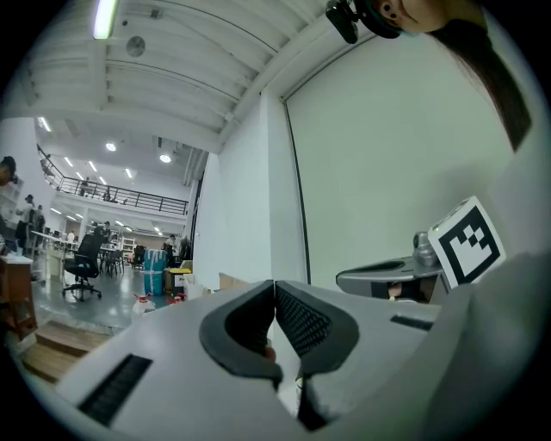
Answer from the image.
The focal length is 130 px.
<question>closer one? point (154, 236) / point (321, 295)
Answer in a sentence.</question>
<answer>Pretty sure it's point (321, 295).</answer>
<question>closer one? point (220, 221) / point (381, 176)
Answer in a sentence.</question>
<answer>Pretty sure it's point (381, 176).</answer>
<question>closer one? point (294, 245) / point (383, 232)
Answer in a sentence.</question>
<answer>Pretty sure it's point (383, 232).</answer>
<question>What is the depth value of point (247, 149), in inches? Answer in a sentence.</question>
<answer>I'd say 40.9 inches.</answer>
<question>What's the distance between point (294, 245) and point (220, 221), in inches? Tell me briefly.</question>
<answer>Close to 31.0 inches.</answer>
